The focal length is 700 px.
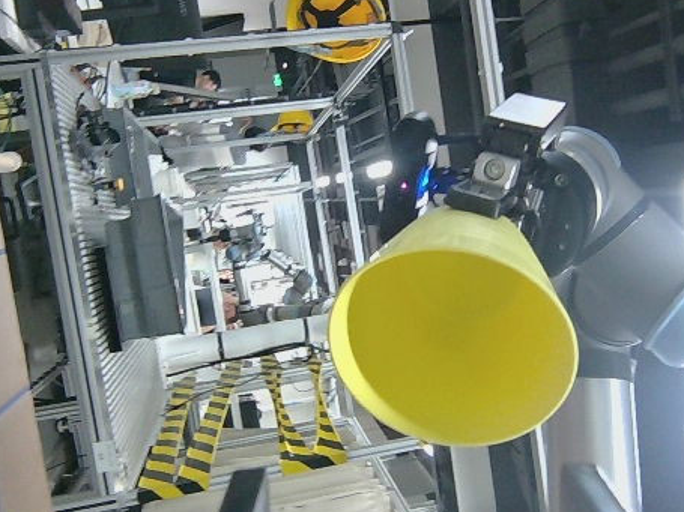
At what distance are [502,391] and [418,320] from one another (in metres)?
0.05

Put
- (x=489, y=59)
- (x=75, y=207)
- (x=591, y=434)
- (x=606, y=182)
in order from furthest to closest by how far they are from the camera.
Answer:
(x=75, y=207), (x=489, y=59), (x=591, y=434), (x=606, y=182)

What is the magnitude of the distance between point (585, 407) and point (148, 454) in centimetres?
194.5

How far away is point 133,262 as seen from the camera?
2.00 m

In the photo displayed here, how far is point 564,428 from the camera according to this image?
576 millimetres

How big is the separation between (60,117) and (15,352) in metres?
0.83

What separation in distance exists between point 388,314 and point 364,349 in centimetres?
1.8

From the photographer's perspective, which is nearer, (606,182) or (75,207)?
(606,182)

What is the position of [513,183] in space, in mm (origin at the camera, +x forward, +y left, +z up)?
(328, -81, 34)

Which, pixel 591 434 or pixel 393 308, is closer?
pixel 393 308

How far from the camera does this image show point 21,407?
1.19m

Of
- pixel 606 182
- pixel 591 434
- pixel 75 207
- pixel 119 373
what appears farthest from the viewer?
pixel 119 373

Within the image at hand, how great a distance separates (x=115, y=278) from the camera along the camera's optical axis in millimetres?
1985

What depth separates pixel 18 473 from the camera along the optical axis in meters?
1.13

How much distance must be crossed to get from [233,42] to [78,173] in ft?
1.88

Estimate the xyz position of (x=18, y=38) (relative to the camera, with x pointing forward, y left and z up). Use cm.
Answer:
(175.1, 80.5, 54.4)

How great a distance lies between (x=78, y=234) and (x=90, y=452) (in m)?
0.57

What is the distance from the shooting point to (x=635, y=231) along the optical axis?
0.48 meters

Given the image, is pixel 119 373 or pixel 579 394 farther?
pixel 119 373

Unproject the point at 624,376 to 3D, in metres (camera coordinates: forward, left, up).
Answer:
(0.573, -0.234, -0.100)

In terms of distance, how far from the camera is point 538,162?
1.202 feet

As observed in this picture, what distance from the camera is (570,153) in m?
0.42

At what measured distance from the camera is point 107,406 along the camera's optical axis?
1.84 metres
